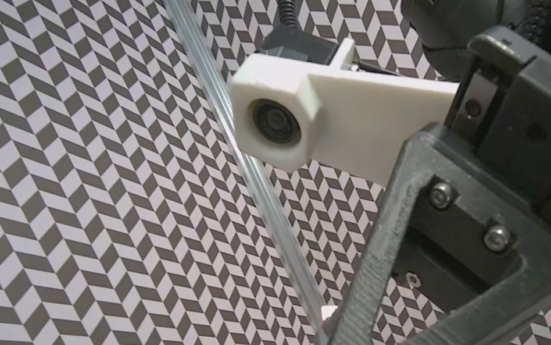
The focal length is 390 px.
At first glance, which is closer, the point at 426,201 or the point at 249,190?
the point at 426,201

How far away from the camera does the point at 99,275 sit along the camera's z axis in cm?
53.5

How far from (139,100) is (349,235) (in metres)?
0.376

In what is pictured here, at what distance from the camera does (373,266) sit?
10.5 centimetres

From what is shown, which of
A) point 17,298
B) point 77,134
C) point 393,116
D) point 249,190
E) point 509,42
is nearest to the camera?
point 509,42

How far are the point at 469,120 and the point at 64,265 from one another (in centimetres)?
51.6

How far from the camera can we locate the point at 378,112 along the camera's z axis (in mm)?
154

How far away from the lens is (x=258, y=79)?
166 millimetres

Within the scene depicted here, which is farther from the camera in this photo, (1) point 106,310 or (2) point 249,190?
(2) point 249,190

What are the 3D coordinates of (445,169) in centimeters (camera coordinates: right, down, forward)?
(5.4, -0.1, 11.8)

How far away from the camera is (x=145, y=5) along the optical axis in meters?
0.765

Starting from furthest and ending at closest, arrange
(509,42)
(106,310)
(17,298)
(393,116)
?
(106,310)
(17,298)
(393,116)
(509,42)

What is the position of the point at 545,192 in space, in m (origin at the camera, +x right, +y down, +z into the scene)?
(0.082, 0.004, 0.106)

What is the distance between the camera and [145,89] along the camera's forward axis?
0.698 m

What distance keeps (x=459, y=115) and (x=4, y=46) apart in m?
0.604

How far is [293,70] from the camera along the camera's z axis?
16.4 centimetres

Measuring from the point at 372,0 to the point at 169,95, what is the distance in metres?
0.351

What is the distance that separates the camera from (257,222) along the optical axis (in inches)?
28.79

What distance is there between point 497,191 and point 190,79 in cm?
69.9

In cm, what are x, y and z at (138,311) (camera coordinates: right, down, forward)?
(-17.2, 17.5, 54.2)

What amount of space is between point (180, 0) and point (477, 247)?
0.766 m

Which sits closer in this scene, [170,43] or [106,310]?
[106,310]

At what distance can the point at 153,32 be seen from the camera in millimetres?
757
